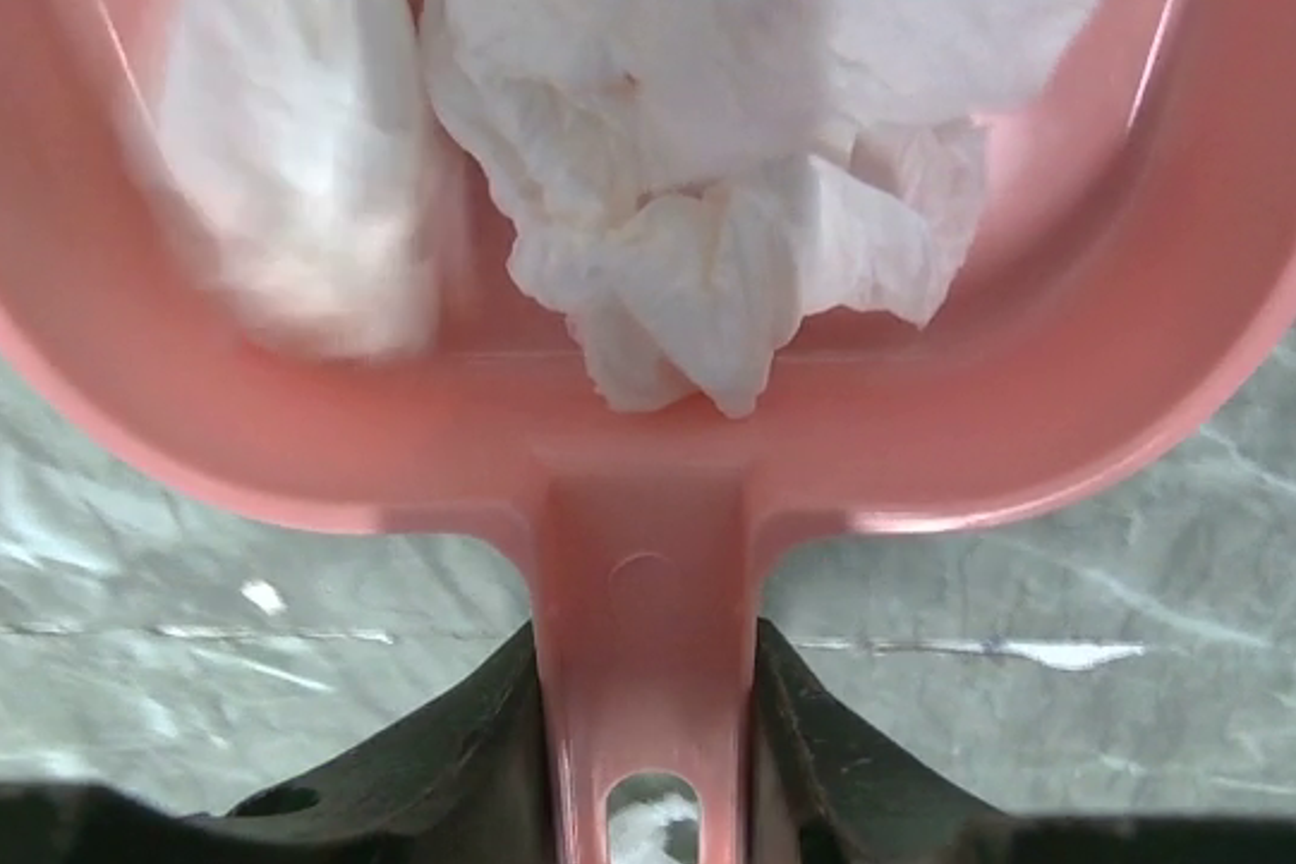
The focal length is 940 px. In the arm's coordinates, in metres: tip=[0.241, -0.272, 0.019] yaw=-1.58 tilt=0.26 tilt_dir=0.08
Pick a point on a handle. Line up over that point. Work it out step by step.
Handle: pixel (645, 738)
Spot straight below the gripper: (661, 636)
Error right in the picture ≈ 0.000 m
Error up in the picture ≈ 0.007 m, ignoring height (the point only appears below the landing spot because of the viewpoint)
Picture right, in the arm's axes = (cos(yaw), sin(yaw)) = (cos(-1.58), sin(-1.58)) = (-0.009, -1.000)
Picture up, in the arm's axes = (-sin(yaw), cos(yaw)) = (1.000, -0.009)
Move = error right × picture right + error up × picture up = 0.000 × (-0.009, -1.000) + 0.007 × (1.000, -0.009) = (0.007, 0.000) m
Target = tip + move = (0.241, -0.272) + (0.007, 0.000) = (0.248, -0.272) m
Distance to move = √(0.007² + 0.000²) = 0.007 m
Already lined up (within 0.02 m)? 0.007 < 0.02, so yes
